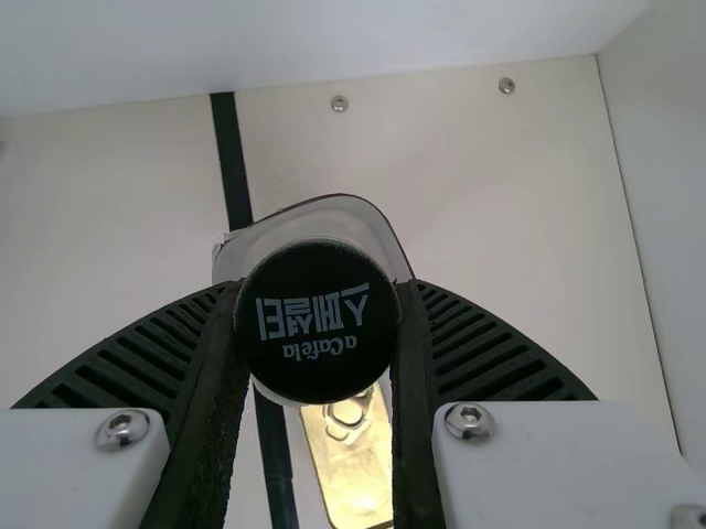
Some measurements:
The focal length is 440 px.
### Edge to edge, how wide is the black cap?
(a) 2 cm (b) 4 cm
b

